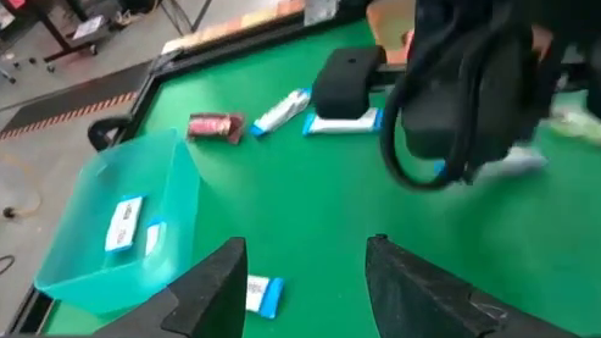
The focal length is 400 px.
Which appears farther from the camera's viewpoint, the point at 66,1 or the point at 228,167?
the point at 66,1

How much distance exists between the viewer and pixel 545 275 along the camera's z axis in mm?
272

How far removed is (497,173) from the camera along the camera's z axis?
1.116ft

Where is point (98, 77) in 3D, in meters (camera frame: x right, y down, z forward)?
(-1.767, -0.798, 3.339)

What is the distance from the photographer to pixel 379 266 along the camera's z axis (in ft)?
0.309

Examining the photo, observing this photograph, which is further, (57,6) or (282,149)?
(57,6)

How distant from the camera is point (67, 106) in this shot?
3.128m

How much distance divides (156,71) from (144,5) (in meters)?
3.933

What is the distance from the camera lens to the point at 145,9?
4.086 m

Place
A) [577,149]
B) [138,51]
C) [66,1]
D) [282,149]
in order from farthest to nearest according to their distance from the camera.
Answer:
1. [66,1]
2. [138,51]
3. [282,149]
4. [577,149]

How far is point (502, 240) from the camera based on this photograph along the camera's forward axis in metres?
0.297

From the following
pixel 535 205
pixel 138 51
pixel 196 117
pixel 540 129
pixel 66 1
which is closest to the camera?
pixel 535 205

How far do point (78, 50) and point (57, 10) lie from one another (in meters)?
0.756

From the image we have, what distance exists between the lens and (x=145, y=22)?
3932mm

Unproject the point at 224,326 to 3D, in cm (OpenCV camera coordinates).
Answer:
(-1.5, 3.1, 7.5)

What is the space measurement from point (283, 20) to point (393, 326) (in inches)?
25.67

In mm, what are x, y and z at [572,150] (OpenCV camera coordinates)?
(219, -14, 335)

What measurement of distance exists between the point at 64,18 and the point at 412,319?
5.235 meters

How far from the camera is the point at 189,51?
2.347 ft

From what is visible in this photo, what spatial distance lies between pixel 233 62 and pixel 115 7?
13.918 ft

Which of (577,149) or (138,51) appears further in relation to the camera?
(138,51)

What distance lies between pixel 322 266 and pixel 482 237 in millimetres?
124

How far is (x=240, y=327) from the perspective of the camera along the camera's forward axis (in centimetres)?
9.3
